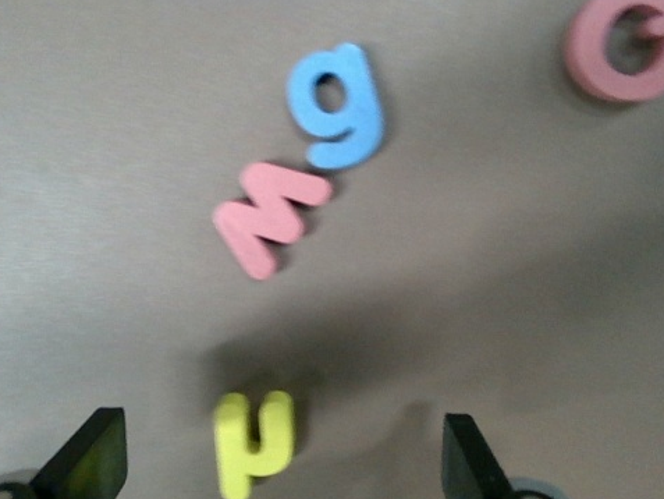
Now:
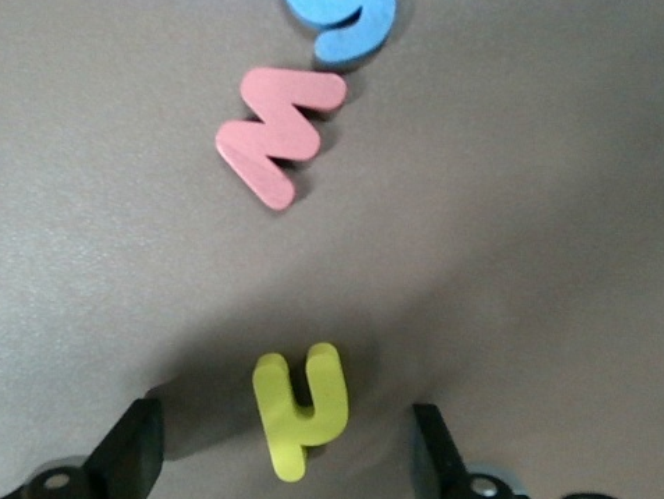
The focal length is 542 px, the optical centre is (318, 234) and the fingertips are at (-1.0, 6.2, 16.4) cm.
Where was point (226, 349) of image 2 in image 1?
[196, 382]
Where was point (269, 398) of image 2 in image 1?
[224, 432]
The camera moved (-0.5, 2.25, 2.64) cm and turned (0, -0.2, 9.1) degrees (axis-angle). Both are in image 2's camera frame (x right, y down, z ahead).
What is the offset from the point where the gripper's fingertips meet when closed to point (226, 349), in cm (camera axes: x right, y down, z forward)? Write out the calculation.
Match in image 1: (196, 382)
Lens distortion: small
With the camera's turn undone = (196, 382) rotated by (0, 0.2, -9.1) degrees = (223, 399)
Shift in y = 399 - 349 = 50 px
Pixels from centre = 399 - 234 = 165 px
Depth = (focal length · move down - pixels from centre · move ahead) / shift = (542 · 2.25 - 165 · 2.64) / 50 = (1219.5 - 435.6) / 50 = 783.9 / 50 = 15.7 cm
Right of the camera = (x - centre x) · depth / focal length = (226 - 318) · 15.7 / 542 = -2.7 cm
Down from the camera = (y - centre y) · depth / focal length = (349 - 234) · 15.7 / 542 = 3.3 cm
From the fingertips = (right, down, depth) - fingertips = (-2.7, 3.3, 15.7) - (-1.0, 6.2, 16.4) = (-1.7, -2.9, -0.7) cm
Is that point where the fingertips would close? no
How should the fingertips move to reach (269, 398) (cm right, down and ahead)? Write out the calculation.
Match in image 1: (224, 432)
Lens distortion: small
With the camera's turn undone = (224, 432) rotated by (0, 0.2, -9.1) degrees = (258, 444)
Shift in y = 444 - 398 = 46 px
Pixels from centre = 444 - 234 = 210 px
Depth = (focal length · move down - pixels from centre · move ahead) / shift = (542 · 2.25 - 210 · 2.64) / 46 = (1219.5 - 554.4) / 46 = 665.1 / 46 = 14.5 cm
Right of the camera = (x - centre x) · depth / focal length = (269 - 318) · 14.5 / 542 = -1.3 cm
Down from the camera = (y - centre y) · depth / focal length = (398 - 234) · 14.5 / 542 = 4.4 cm
From the fingertips = (right, down, depth) - fingertips = (-1.3, 4.4, 14.5) - (-1.0, 6.2, 16.4) = (-0.3, -1.8, -1.9) cm
Is that point where the fingertips would close? no
